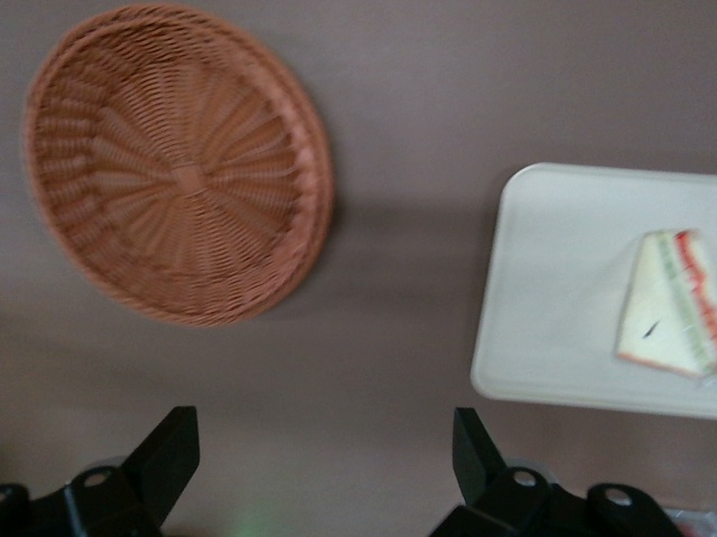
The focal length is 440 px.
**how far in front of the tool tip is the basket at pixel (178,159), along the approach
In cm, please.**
29.8 centimetres.

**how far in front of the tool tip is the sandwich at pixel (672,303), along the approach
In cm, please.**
28.3 centimetres.

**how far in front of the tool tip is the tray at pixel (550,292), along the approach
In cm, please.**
30.5 centimetres.

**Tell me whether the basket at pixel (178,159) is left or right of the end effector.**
Left.

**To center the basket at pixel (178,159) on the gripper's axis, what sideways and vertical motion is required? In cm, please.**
Left: 17.1 centimetres / up: 12.1 centimetres.

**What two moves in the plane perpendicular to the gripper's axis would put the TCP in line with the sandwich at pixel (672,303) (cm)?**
Right: 33.7 centimetres / down: 2.6 centimetres.

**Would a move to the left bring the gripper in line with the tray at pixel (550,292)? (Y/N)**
N.

